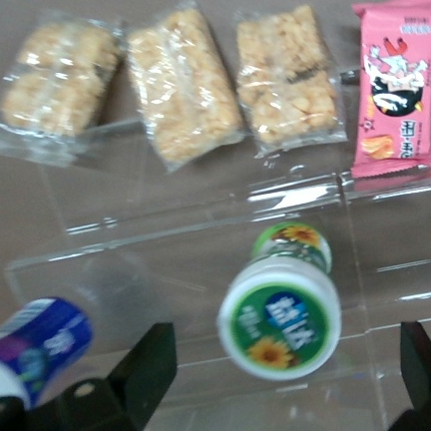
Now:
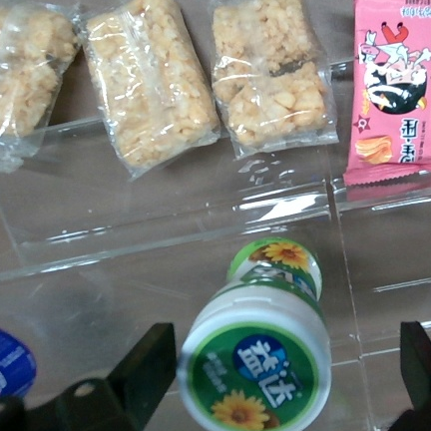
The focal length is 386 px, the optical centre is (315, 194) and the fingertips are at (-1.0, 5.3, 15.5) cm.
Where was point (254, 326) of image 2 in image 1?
[280, 286]
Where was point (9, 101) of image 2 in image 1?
[64, 106]
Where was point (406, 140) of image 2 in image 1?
[405, 138]
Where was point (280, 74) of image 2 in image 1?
[297, 81]
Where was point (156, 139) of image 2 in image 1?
[189, 138]
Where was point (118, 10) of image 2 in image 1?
[155, 26]
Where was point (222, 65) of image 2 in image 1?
[246, 73]
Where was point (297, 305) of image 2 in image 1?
[313, 271]
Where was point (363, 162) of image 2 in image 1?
[368, 157]
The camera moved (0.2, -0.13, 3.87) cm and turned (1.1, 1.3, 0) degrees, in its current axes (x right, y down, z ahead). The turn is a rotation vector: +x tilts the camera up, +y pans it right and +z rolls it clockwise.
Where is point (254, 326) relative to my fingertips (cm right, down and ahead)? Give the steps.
In image 1: (280, 286)
Lens distortion: small
Corrected for the turn = (280, 286) rotated by (-1.1, -1.3, 0) degrees = (271, 294)
Disparity in y = 294 − 326 = -32 px
Pixels from centre = 294 − 194 = 100 px
Depth = (focal length × move down − pixels from centre × move ahead) / disparity = (386 × (-0.13) − 100 × 3.87) / (-32) = (-50.18 − 387) / (-32) = -437.18 / (-32) = 13.7 cm
Right of the camera = (x − centre x) × depth / focal length = (254 − 315) × 13.7 / 386 = -2.2 cm
Down from the camera = (y − centre y) × depth / focal length = (326 − 194) × 13.7 / 386 = 4.7 cm
Offset = (right, down, depth) − fingertips = (-2.2, 4.7, 13.7) − (-1.0, 5.3, 15.5) = (-1.2, -0.6, -1.8) cm
Would the fingertips close on that exact spot? yes
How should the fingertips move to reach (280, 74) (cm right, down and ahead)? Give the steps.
In image 1: (297, 81)
Lens distortion: small
Corrected for the turn = (297, 81) rotated by (-1.1, -1.3, 0) degrees = (288, 89)
Disparity in y = 89 − 74 = 15 px
Pixels from centre = 89 − 194 = -105 px
Depth = (focal length × move down − pixels from centre × move ahead) / disparity = (386 × (-0.13) − (-105) × 3.87) / 15 = (-50.18 − (-406.35)) / 15 = 356.17 / 15 = 23.7 cm
Right of the camera = (x − centre x) × depth / focal length = (280 − 315) × 23.7 / 386 = -2.1 cm
Down from the camera = (y − centre y) × depth / focal length = (74 − 194) × 23.7 / 386 = -7.4 cm
Offset = (right, down, depth) − fingertips = (-2.1, -7.4, 23.7) − (-1.0, 5.3, 15.5) = (-1.1, -12.7, 8.2) cm
Would the fingertips close on that exact spot? no
